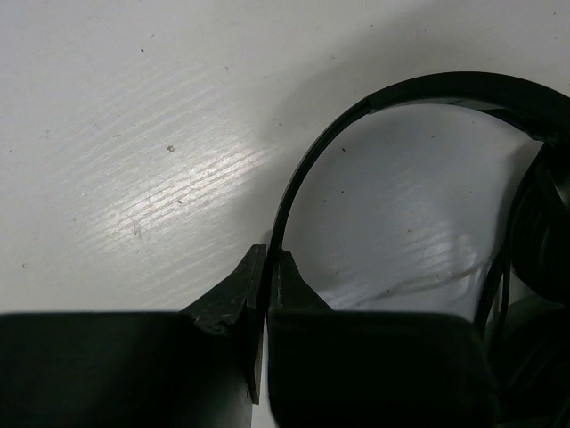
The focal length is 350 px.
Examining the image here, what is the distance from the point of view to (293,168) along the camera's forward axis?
0.149 metres

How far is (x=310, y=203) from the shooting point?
0.152m

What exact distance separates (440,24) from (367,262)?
10.2cm

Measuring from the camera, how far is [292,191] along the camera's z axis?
13.2 centimetres

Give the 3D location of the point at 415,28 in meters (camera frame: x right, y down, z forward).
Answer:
(0.052, -0.075, 0.138)

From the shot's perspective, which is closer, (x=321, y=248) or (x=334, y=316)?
(x=334, y=316)

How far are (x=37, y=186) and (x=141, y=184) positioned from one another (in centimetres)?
4.6

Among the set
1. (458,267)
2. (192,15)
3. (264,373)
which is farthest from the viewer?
(458,267)

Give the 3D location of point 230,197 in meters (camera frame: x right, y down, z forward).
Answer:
(-0.024, -0.009, 0.152)

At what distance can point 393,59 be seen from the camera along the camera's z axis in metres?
0.140

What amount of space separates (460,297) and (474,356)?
0.474 ft

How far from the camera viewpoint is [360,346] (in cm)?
3.3

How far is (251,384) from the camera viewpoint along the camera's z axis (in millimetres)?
88

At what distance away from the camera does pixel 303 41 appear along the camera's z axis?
139 millimetres

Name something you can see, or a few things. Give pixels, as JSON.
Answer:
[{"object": "thin headband", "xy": [356, 109]}]

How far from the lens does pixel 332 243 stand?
0.511 feet

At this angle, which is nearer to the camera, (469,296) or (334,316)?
(334,316)

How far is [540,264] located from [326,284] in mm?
86
